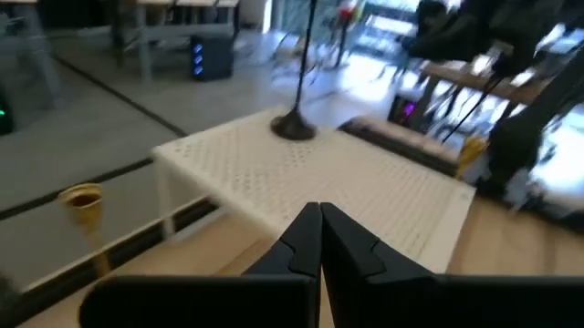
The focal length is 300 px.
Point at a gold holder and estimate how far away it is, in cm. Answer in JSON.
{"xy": [79, 199], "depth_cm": 26.3}
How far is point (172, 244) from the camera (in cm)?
43.3
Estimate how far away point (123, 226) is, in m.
1.503
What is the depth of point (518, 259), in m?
0.513
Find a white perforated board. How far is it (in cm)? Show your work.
Position in the image: (265, 173)
Opposite edges: (175, 140), (459, 231)
Apparent size = √((459 - 175)² + (231 - 140)²) = 298 px
Real size ≈ 34.4 cm
Distance = focal length × real size / apparent size = 300 × 34.4 / 298 = 34.6 cm
